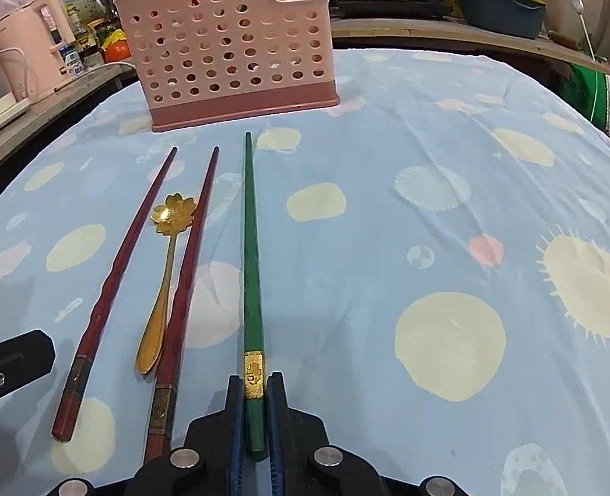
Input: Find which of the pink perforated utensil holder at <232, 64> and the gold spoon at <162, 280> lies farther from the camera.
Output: The pink perforated utensil holder
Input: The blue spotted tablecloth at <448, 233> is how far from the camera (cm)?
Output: Roughly 17.4 cm
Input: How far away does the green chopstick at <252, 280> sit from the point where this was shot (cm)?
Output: Roughly 16.0 cm
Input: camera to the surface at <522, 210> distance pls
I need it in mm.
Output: Roughly 183 mm
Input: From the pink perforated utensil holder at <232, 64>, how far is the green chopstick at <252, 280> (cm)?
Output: Roughly 22.6 cm
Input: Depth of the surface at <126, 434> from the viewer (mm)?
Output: Roughly 110 mm
